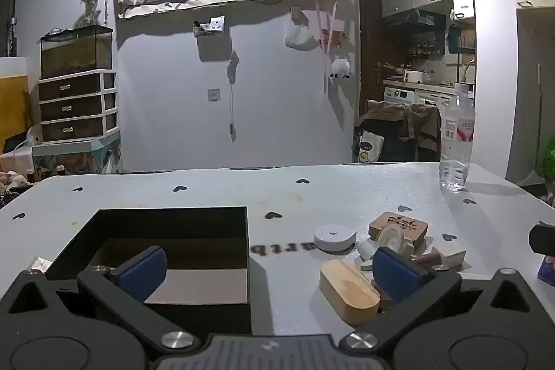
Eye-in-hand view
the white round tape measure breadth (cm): 5.9
